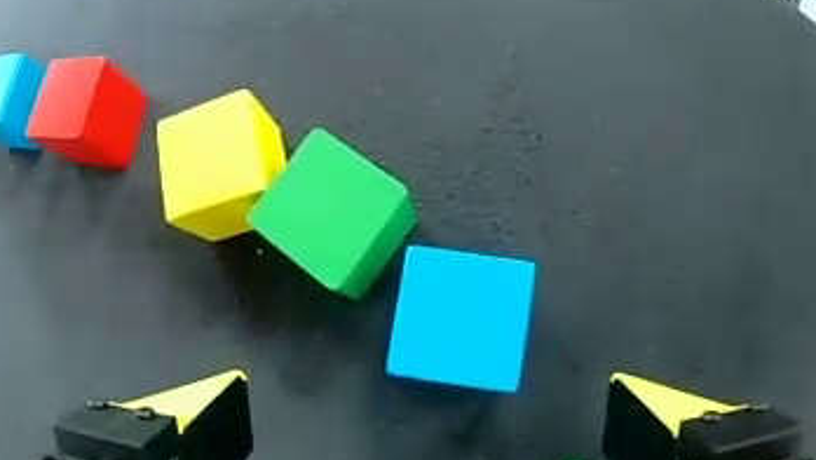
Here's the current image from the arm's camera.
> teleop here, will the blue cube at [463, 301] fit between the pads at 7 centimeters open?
Yes.
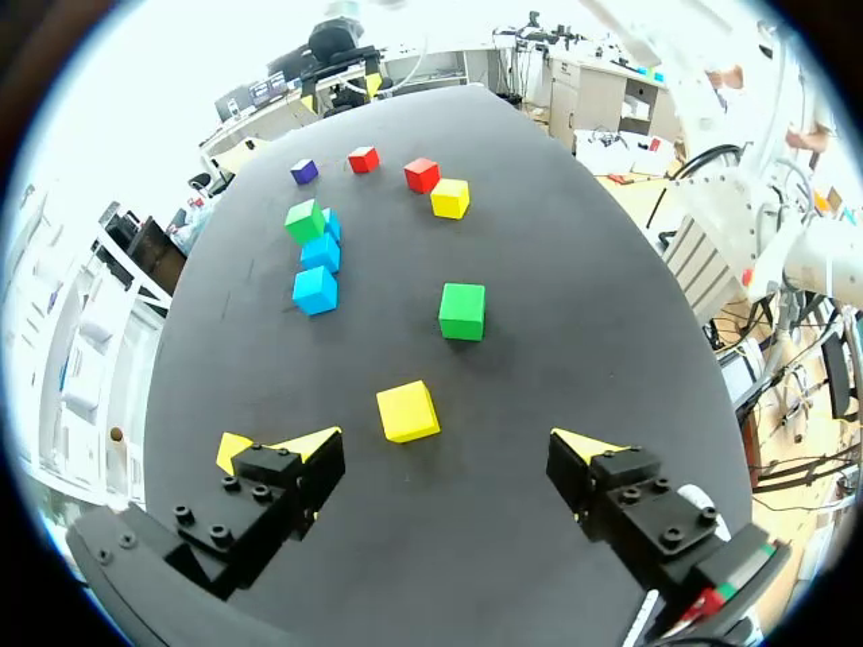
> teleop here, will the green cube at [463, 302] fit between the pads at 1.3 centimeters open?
No.
